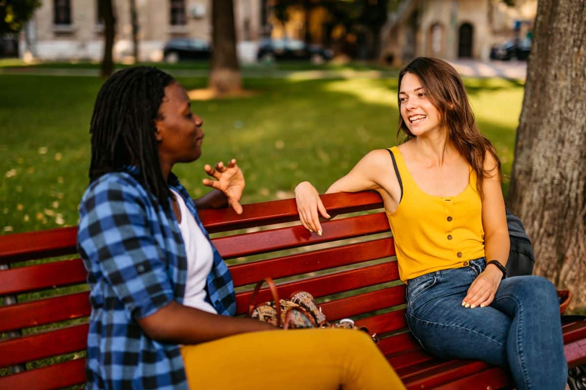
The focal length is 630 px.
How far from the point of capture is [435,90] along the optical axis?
2842mm

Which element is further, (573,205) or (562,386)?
(573,205)

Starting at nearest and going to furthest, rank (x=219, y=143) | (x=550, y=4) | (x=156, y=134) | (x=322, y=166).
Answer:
(x=156, y=134), (x=550, y=4), (x=322, y=166), (x=219, y=143)

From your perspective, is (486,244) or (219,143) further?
(219,143)

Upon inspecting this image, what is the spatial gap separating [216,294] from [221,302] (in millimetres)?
61

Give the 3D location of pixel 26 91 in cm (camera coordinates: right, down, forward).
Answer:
(-760, -294, 1808)

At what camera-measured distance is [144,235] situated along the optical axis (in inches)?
77.2

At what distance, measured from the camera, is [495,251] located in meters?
2.90

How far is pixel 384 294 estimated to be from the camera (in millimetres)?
3080

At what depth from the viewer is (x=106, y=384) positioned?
2043 millimetres

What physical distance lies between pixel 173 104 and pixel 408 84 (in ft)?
3.99

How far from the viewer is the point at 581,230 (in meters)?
4.02

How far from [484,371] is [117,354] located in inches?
57.7

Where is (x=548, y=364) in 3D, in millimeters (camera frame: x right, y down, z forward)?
(975, 649, 2422)

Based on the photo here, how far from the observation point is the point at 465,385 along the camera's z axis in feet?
8.13

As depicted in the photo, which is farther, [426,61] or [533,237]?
[533,237]

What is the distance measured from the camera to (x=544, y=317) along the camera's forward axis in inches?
98.5

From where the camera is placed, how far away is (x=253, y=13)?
40938mm

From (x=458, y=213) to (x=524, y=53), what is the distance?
3042cm

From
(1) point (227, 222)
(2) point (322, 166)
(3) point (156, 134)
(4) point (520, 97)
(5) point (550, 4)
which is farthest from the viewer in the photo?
(4) point (520, 97)

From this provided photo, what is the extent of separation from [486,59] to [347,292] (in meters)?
39.1

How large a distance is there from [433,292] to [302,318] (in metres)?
0.79

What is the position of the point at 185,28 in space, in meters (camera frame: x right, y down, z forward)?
(-6.99, -10.88, 41.41)
